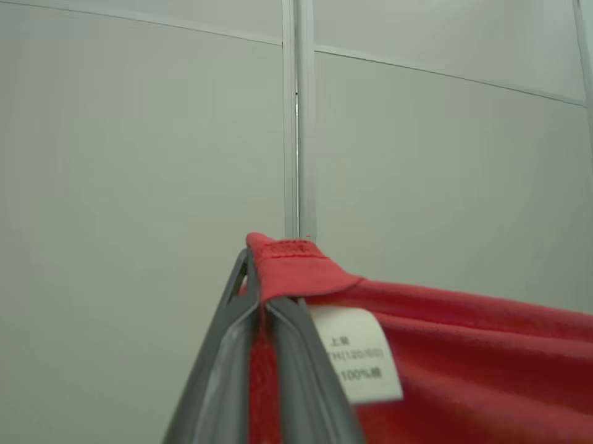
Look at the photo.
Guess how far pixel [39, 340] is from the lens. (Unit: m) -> 0.397 m
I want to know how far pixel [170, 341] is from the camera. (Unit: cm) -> 45.2 cm
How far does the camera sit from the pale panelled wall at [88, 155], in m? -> 0.452 m
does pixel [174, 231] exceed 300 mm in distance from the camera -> yep
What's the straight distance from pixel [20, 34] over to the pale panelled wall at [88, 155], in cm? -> 23.7 cm
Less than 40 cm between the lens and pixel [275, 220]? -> nope
